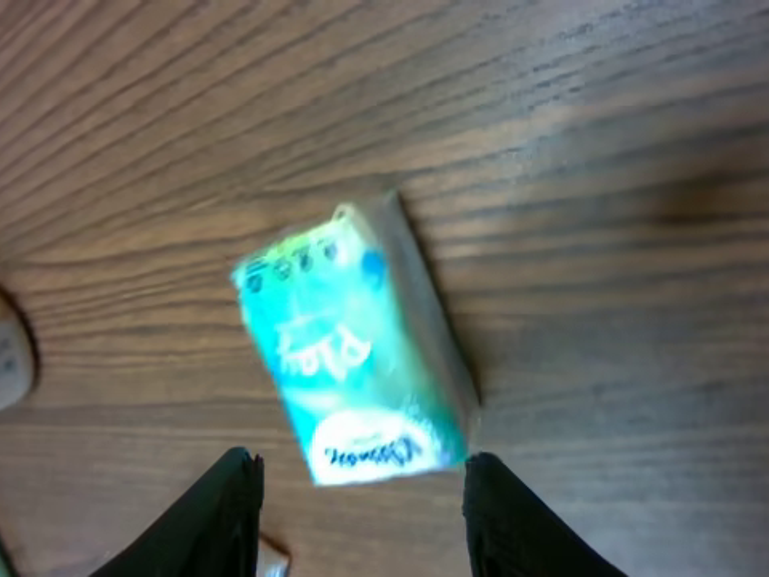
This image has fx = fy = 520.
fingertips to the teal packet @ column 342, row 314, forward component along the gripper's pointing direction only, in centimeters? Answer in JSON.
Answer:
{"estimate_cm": 4.0}
